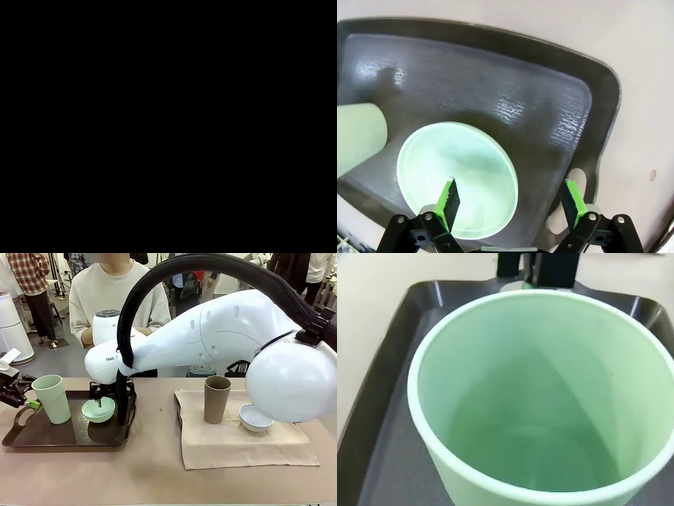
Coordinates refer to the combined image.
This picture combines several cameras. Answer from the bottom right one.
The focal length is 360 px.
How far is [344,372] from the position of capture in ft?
1.078

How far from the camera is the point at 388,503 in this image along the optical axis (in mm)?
239

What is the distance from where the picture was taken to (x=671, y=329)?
0.343 m

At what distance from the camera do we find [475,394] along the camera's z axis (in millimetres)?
153

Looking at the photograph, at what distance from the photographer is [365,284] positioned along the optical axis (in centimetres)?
43.5

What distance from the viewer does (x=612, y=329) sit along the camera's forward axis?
0.131 m

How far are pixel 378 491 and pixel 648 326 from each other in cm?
32.0

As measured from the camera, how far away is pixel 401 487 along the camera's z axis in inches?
9.73

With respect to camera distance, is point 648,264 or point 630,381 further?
point 648,264

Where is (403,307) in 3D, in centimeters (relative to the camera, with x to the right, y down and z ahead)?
(-10.6, -7.6, 35.9)

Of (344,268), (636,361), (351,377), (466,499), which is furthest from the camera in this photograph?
(344,268)

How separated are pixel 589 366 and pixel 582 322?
0.068 feet

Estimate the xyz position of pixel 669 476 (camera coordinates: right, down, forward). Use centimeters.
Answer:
(13.1, 7.6, 25.7)

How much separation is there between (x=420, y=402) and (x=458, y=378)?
0.035 meters

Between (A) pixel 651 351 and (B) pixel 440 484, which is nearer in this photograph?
(A) pixel 651 351

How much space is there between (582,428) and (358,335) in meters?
0.288

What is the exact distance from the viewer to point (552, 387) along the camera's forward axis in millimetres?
163
